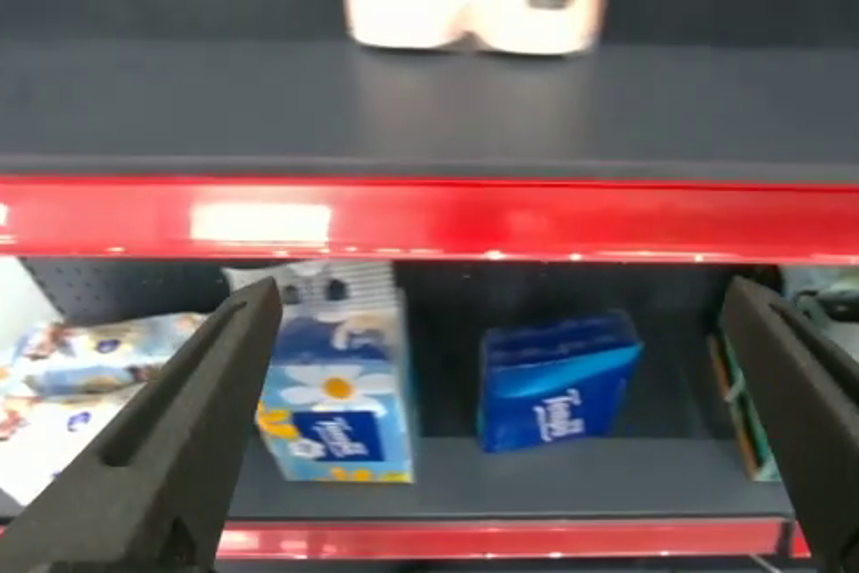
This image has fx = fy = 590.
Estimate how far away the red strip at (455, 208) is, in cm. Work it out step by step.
Real size ≈ 3.7 cm
Edge pixels: (455, 258), (456, 180)
Size in the image = √((456 − 455)² + (258 − 180)²) = 78 px
Distance = focal length × real size / size in the image = 590 × 3.7 / 78 = 28.0 cm
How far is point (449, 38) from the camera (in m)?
0.356
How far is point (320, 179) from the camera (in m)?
0.278
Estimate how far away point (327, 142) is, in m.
0.295
